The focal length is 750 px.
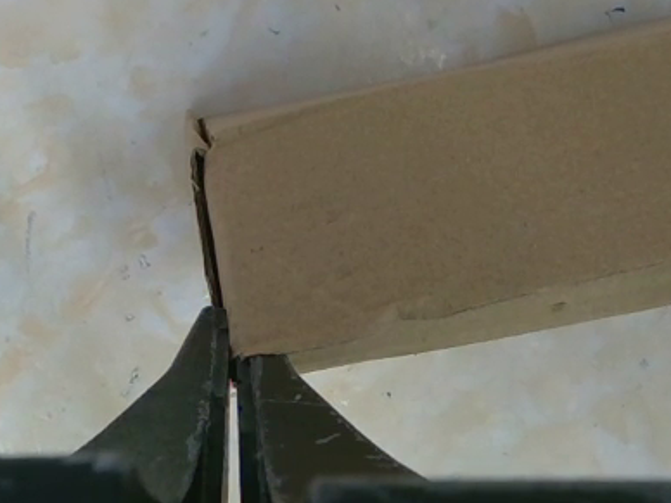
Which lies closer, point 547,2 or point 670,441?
point 547,2

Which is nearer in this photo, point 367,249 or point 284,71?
point 367,249

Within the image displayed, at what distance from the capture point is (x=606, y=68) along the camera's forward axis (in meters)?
0.149

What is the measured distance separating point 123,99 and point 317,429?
0.539 feet

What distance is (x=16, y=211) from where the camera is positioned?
22.4 cm

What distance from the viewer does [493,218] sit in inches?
5.12

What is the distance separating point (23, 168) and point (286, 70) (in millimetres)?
88

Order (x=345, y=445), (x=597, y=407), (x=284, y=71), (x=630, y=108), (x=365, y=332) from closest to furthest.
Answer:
1. (x=345, y=445)
2. (x=365, y=332)
3. (x=630, y=108)
4. (x=284, y=71)
5. (x=597, y=407)

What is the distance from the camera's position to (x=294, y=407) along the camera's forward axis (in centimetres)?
9.6

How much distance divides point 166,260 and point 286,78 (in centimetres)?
6.9

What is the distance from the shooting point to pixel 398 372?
25.9 centimetres

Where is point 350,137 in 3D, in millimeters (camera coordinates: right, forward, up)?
(2, 142, 21)

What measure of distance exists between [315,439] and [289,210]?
0.056m

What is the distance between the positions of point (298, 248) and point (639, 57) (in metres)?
0.077

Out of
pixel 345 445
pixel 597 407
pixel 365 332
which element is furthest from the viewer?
pixel 597 407

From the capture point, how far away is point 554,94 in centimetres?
14.6

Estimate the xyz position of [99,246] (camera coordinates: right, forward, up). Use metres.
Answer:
(-0.076, 0.231, 0.002)

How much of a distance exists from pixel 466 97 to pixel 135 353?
145 millimetres

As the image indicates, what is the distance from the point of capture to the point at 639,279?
12.7 centimetres

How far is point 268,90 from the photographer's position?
23.3 cm

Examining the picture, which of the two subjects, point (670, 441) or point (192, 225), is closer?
point (192, 225)

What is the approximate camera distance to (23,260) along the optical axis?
0.227m

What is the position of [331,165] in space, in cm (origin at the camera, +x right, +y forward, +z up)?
(-0.1, 13.8, 1.6)
